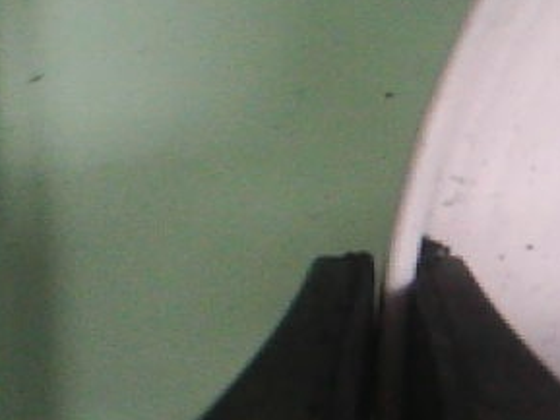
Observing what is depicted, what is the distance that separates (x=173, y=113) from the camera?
0.22 metres

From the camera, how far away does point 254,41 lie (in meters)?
0.23

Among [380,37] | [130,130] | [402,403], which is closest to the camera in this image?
[402,403]

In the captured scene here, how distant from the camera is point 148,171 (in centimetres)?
21.8

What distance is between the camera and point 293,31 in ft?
0.77

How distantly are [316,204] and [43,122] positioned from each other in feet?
0.21

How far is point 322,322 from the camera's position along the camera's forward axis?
102mm

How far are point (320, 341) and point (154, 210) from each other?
125 millimetres

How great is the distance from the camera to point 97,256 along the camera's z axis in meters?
0.21

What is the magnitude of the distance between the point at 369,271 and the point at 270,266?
0.365 ft

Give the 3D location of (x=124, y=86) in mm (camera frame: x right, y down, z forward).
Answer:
(-35, -28, 218)

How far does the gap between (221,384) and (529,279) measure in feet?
0.29

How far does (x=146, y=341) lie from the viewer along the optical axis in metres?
0.21

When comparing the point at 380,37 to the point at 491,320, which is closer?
the point at 491,320

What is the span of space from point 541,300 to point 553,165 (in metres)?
0.02

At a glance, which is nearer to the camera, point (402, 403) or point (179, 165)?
point (402, 403)

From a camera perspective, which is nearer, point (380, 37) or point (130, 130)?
point (130, 130)

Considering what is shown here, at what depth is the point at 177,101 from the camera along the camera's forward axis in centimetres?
22.2

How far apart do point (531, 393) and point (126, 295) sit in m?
0.14

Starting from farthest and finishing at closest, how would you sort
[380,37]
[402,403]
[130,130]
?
[380,37] > [130,130] > [402,403]

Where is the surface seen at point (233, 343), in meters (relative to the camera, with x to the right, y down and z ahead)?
(-0.010, 0.029, 0.220)

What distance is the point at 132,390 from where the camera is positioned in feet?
0.69

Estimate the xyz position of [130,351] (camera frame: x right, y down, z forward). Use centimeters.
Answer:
(-3.1, 2.9, 21.1)
